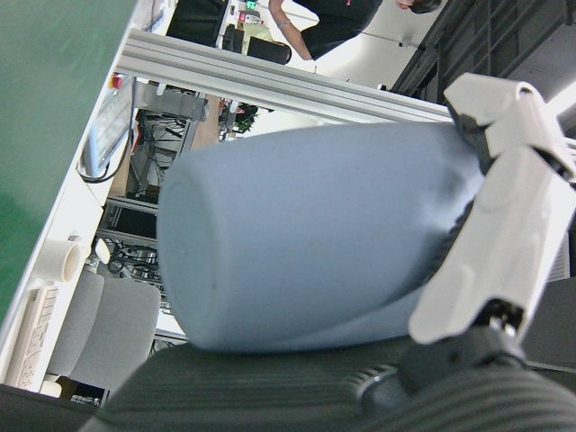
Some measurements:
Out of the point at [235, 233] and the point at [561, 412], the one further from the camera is the point at [235, 233].
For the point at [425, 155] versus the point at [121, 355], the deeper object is the point at [121, 355].
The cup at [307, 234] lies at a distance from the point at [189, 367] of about five centimetres.
